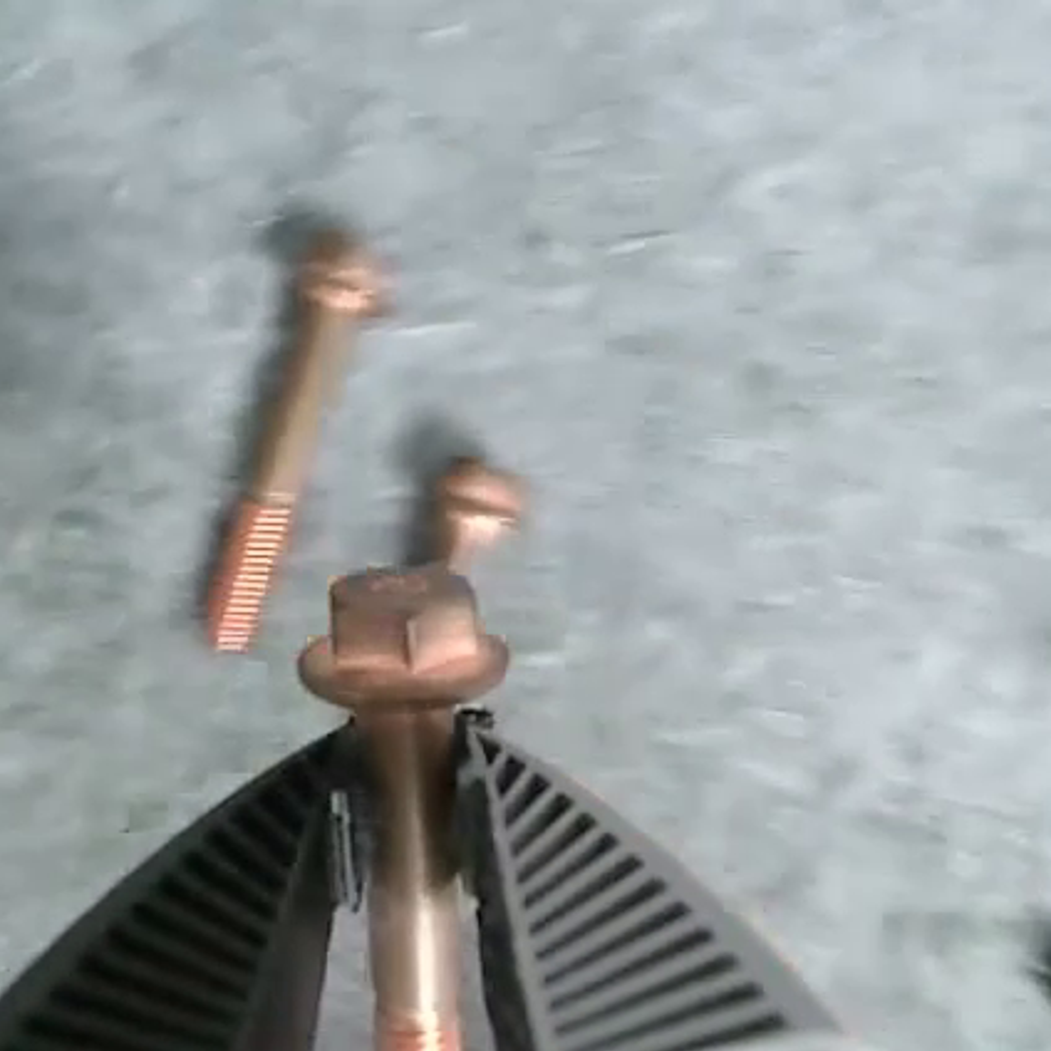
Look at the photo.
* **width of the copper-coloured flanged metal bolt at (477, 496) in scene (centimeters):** 1.9
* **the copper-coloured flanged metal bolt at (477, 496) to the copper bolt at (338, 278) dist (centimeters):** 4.6
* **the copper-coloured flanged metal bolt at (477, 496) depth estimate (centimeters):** 20.4
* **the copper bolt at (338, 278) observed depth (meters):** 0.197
